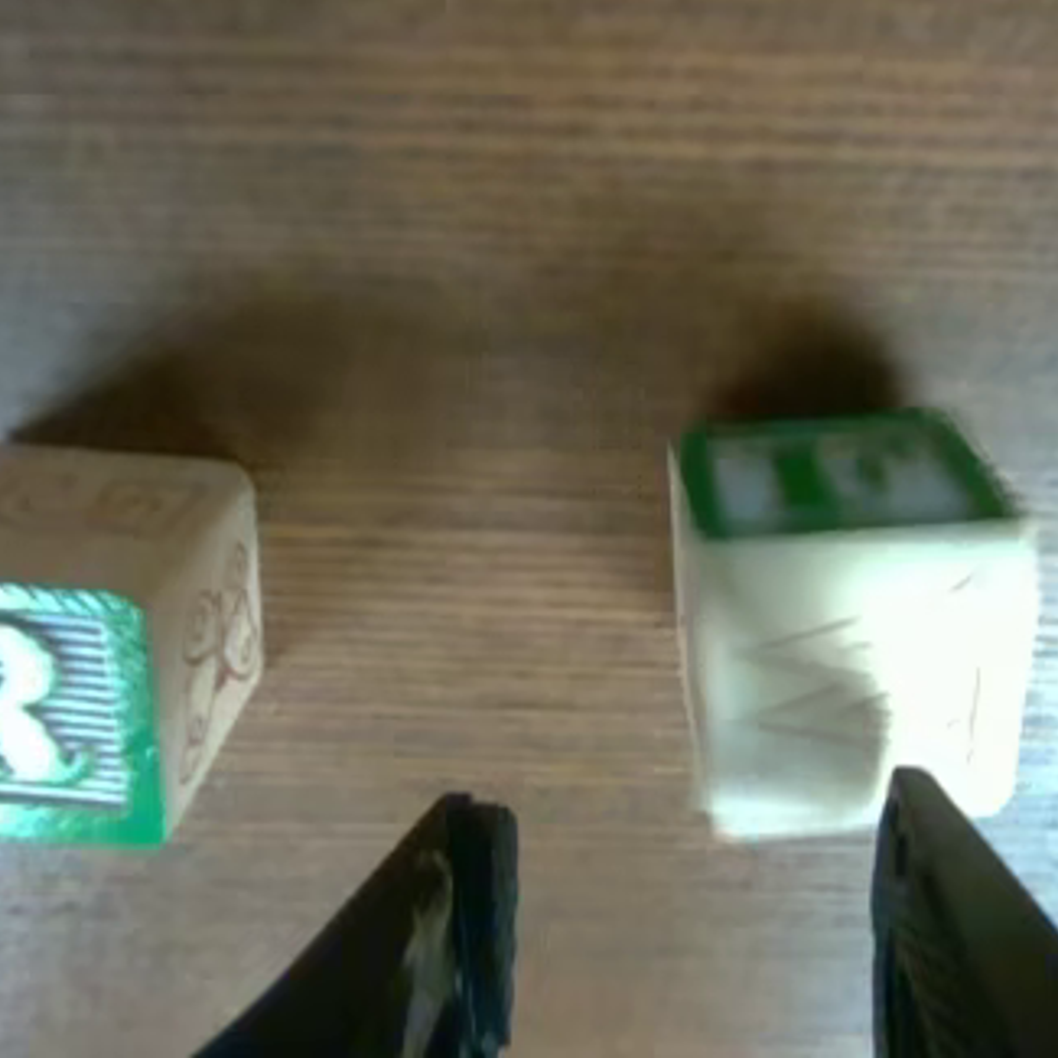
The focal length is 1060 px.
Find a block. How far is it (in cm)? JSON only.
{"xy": [37, 620], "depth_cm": 9.5}
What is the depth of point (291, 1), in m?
0.102
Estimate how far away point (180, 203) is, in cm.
11.0
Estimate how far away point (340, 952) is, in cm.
6.5
